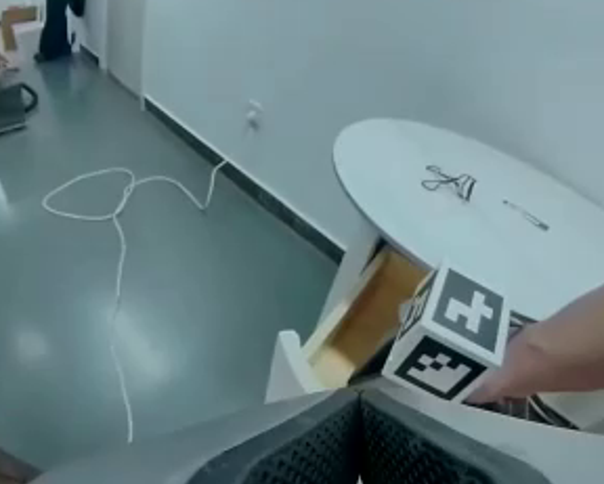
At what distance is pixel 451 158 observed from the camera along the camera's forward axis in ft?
1.81

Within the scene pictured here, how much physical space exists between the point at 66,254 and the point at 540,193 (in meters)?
1.51

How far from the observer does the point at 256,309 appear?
1135mm

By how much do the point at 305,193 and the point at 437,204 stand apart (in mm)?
957

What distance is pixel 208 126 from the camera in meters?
1.65

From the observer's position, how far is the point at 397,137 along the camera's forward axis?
0.56m

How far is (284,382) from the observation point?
29.3 cm

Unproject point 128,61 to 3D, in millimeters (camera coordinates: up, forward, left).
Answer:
(1330, 2092, 1333)

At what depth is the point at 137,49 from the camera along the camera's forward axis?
1937 millimetres

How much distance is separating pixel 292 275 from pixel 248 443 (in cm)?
121.5

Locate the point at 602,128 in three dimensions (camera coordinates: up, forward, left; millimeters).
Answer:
(275, 531, -709)

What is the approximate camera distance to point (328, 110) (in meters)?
1.08

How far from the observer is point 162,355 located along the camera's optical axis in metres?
0.93

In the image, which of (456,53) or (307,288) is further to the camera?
(307,288)

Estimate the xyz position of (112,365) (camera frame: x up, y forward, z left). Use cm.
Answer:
(-36.6, 86.8, 57.3)

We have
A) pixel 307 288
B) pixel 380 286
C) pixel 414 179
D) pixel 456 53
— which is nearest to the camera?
pixel 414 179

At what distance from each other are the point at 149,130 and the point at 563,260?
2.16 m

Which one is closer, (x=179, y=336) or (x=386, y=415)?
(x=386, y=415)

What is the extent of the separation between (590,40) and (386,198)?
2.260 ft

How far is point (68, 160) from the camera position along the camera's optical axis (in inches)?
59.55

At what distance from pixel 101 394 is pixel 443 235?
973 millimetres

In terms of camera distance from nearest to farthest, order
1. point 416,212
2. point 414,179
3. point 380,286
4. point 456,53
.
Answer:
point 416,212 < point 414,179 < point 380,286 < point 456,53

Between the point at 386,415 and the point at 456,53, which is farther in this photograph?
the point at 456,53
